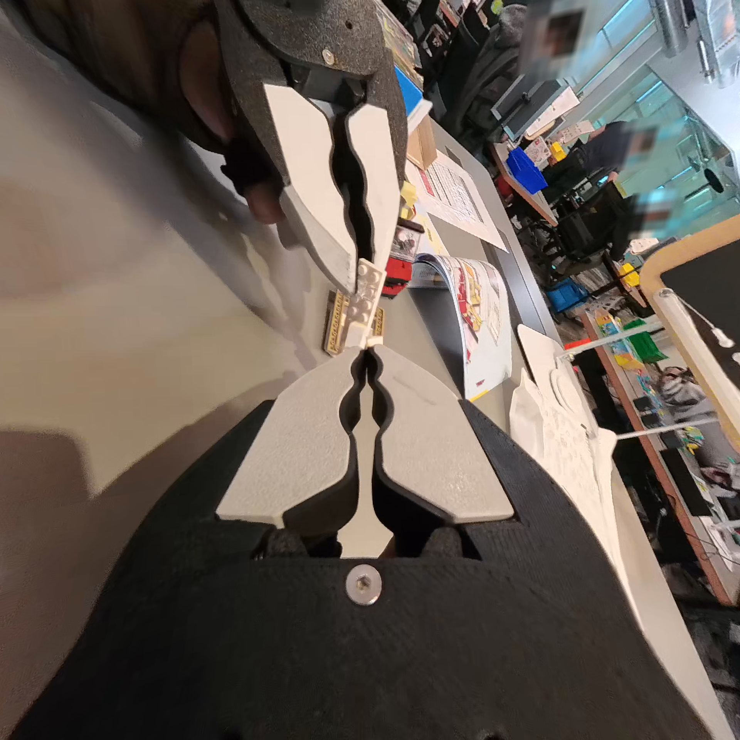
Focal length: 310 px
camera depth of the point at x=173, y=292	18.2 cm
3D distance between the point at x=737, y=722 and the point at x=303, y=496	419.0 cm
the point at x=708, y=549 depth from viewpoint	109.8 cm
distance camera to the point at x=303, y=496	6.8 cm
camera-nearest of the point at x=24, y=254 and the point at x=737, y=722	The point at x=24, y=254
